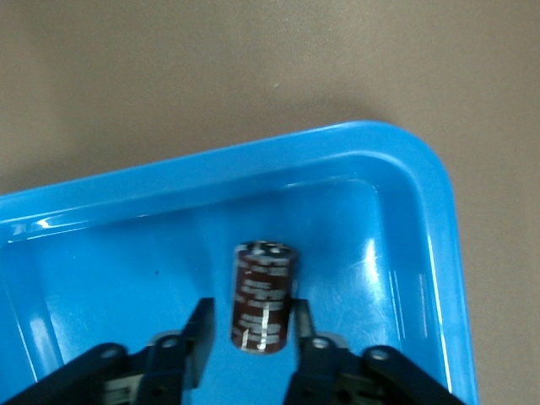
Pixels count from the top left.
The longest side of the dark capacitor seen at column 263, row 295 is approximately 2.0 in.
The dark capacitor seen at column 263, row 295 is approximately 1.0 in in width.
